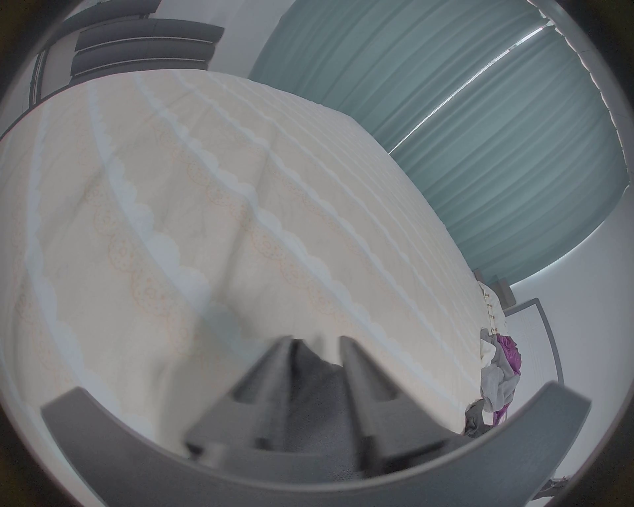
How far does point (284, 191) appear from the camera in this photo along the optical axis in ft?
0.538

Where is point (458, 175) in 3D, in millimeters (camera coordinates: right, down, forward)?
(1059, -586, 980)

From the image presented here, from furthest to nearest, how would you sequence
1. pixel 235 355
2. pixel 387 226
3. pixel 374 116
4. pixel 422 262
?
pixel 374 116
pixel 422 262
pixel 387 226
pixel 235 355

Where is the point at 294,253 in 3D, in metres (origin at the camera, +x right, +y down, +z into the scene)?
(-0.018, 0.000, 0.135)

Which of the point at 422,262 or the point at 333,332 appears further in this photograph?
the point at 422,262

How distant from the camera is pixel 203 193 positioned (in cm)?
11.1

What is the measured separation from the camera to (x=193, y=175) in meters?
0.112

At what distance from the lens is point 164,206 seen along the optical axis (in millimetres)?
88

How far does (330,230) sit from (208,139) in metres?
0.162

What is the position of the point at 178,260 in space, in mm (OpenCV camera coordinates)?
(-79, 4, 82)

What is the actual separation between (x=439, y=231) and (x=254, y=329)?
831 mm

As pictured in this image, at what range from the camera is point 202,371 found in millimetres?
65

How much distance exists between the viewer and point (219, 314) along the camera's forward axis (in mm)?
84

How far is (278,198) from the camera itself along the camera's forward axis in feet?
0.505

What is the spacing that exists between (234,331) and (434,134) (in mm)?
1519

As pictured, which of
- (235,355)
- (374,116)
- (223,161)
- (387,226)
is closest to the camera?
(235,355)

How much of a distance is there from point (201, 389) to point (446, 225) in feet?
5.417

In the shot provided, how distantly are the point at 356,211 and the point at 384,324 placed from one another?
0.151m

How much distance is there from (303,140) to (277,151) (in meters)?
0.090

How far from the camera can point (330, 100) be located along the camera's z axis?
1129 mm

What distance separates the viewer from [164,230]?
0.083m

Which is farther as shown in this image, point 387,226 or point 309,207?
point 387,226

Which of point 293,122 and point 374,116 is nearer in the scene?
point 293,122
